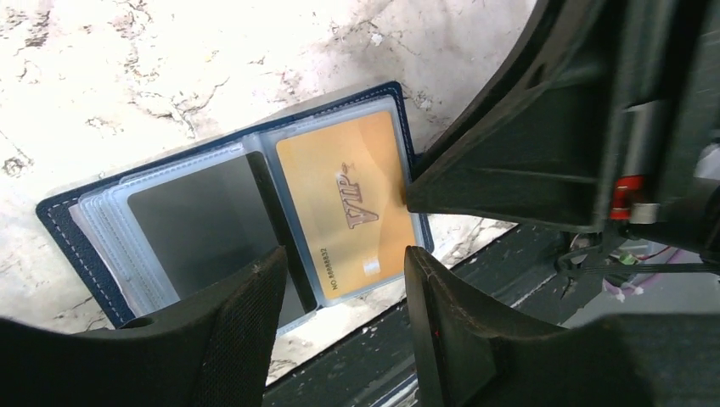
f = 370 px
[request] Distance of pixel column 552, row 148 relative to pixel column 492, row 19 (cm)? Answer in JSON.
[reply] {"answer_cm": 11}
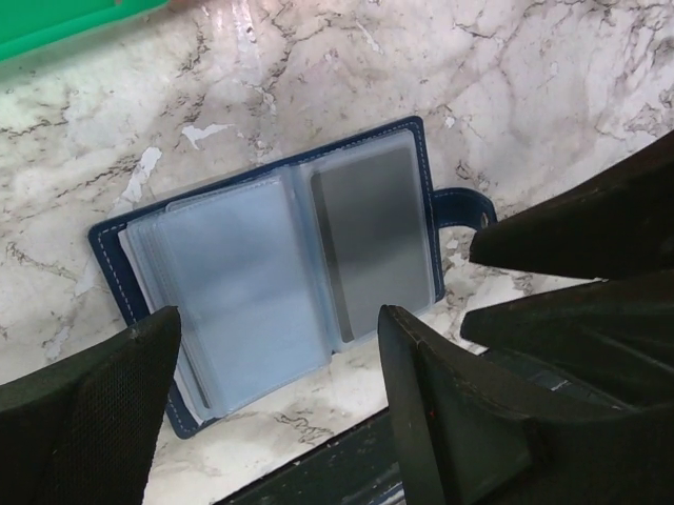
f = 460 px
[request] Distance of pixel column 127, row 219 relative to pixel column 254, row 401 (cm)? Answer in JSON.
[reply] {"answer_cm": 10}
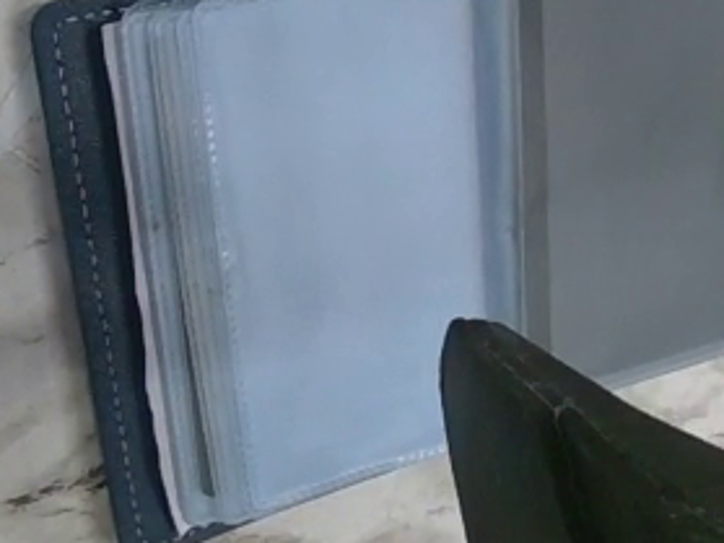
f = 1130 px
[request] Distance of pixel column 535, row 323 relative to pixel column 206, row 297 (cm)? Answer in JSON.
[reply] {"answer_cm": 7}
